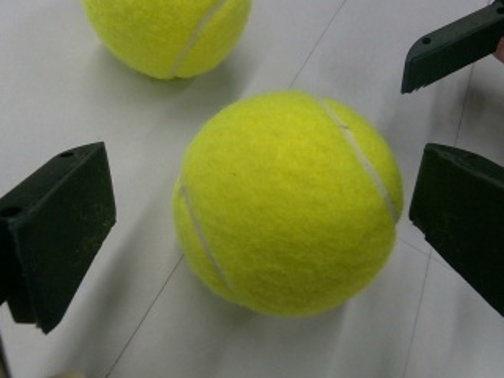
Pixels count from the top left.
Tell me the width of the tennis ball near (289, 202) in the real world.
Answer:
5.7 centimetres
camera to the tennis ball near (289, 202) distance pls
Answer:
7.5 centimetres
